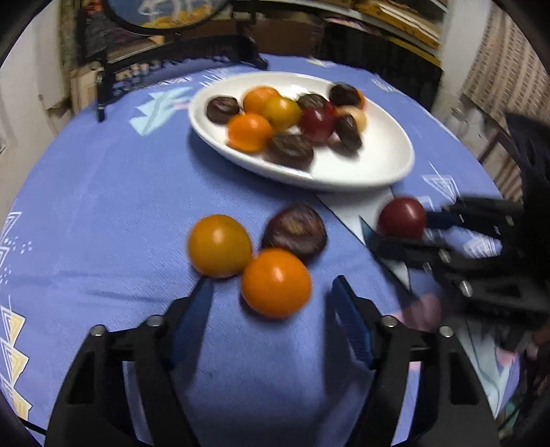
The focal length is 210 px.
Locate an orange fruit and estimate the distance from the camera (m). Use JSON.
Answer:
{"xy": [275, 282], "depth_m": 0.097}

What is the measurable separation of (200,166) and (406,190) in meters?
0.211

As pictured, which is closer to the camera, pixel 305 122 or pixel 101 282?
pixel 101 282

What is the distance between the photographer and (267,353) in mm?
101

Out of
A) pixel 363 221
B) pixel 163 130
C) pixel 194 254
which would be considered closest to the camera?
pixel 194 254

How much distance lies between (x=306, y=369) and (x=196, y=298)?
0.072m

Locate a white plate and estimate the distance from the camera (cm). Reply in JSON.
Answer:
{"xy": [384, 165], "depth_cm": 19.5}

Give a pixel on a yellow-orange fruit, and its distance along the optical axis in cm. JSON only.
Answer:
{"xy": [220, 245], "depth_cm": 10.2}

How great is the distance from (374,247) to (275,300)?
88 mm

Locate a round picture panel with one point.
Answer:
(165,20)

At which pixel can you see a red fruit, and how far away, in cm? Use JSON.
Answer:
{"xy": [402, 217], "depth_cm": 12.0}

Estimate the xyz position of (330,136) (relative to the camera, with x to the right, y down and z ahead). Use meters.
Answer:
(0.058, -0.090, 0.193)

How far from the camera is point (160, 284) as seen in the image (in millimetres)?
117

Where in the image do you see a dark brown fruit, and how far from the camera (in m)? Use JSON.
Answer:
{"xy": [295, 232], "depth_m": 0.125}

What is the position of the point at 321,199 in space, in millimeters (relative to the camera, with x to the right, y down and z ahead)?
(41, -22, 171)

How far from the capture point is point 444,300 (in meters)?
0.124

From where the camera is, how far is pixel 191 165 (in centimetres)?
18.0

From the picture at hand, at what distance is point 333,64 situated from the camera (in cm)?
52.1

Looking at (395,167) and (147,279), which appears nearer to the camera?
(147,279)

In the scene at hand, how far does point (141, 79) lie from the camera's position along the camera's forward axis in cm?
29.6

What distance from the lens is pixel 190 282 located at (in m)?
0.120

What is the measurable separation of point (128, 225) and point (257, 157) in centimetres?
12.3

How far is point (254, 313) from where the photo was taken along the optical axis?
0.114 meters
